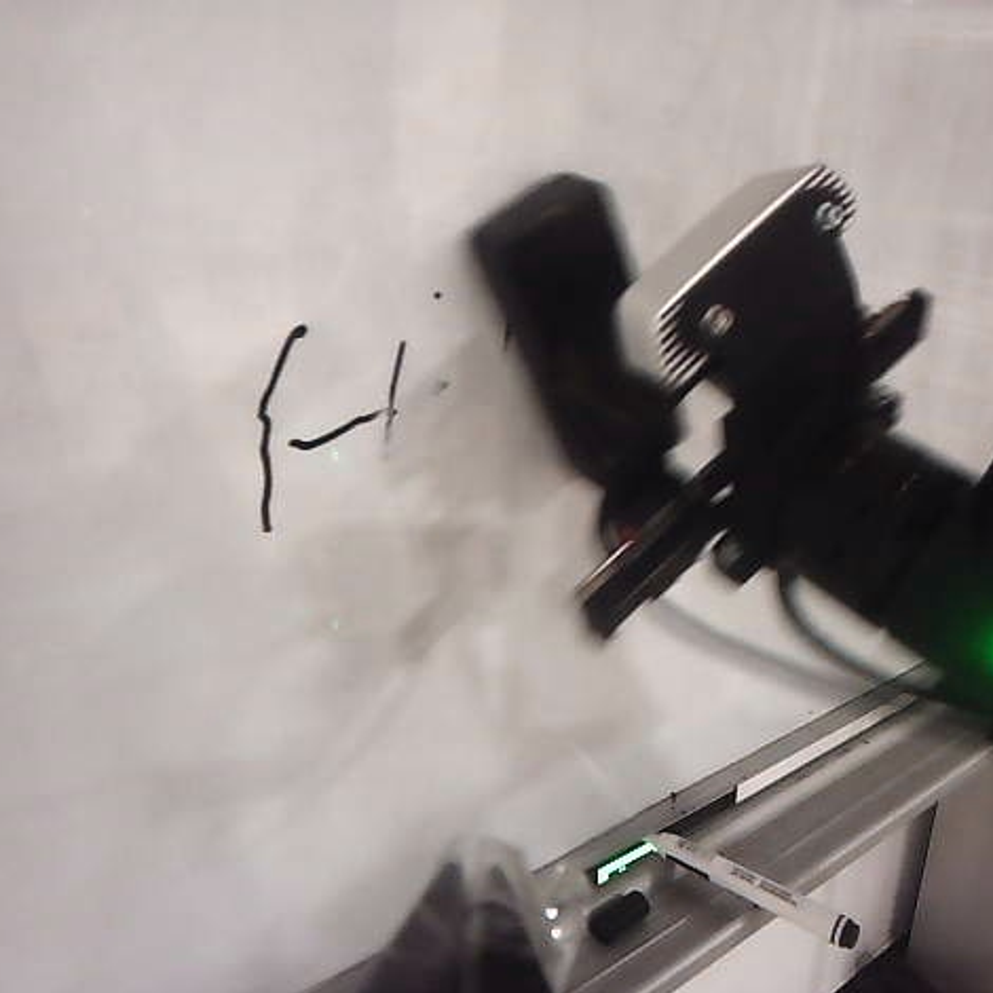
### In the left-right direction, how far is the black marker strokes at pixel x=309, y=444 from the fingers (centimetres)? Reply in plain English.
Centering the tool tip on the black marker strokes at pixel x=309, y=444 calls for a sideways translation of 8.1 centimetres left.

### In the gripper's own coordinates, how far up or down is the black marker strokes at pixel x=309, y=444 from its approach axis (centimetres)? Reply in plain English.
For the arm to point straight at the black marker strokes at pixel x=309, y=444, its up/down shift in the gripper frame is 6.5 centimetres down.

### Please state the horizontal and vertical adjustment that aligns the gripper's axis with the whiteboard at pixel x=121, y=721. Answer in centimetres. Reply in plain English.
The alignment correction needed for the whiteboard at pixel x=121, y=721 in the gripper's frame is 14.2 centimetres left and 14.3 centimetres down.

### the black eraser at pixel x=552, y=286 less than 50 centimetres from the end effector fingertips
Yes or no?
yes

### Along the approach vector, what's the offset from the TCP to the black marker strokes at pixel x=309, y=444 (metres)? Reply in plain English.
The black marker strokes at pixel x=309, y=444 lies ahead of the gripper tips, along the gripper axis, by 0.242 metres.

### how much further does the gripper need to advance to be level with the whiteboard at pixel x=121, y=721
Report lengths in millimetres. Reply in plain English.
The along-axis distance from the fingertips to the whiteboard at pixel x=121, y=721 works out to 187 millimetres.

